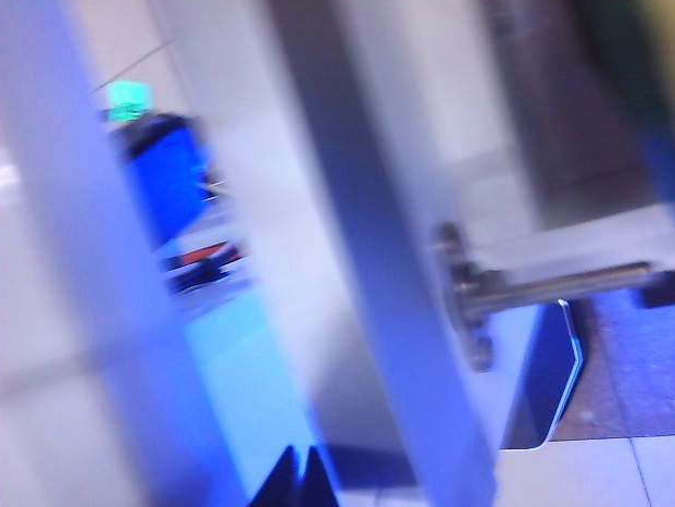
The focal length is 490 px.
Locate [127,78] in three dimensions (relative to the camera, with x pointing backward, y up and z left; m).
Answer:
(-1.011, 0.352, 0.423)

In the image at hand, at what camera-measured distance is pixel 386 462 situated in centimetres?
9.6

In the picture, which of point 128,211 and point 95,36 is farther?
point 95,36

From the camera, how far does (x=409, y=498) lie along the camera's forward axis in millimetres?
95

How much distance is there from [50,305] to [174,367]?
2.4 centimetres

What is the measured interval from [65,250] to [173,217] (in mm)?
124

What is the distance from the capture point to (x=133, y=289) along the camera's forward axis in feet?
0.303

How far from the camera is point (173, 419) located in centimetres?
9.3

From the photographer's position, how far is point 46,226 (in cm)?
8.3

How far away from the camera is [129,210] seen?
0.096 meters

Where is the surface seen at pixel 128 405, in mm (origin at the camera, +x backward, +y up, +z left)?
(-87, -26, 36)

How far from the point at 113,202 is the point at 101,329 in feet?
0.076

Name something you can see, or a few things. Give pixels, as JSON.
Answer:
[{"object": "metal bar handle", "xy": [559, 285]}]

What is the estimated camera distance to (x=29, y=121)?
83 millimetres

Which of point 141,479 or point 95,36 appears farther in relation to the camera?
point 95,36

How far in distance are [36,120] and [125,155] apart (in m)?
0.094

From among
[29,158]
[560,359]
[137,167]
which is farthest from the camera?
[560,359]

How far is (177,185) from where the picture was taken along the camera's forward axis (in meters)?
0.198
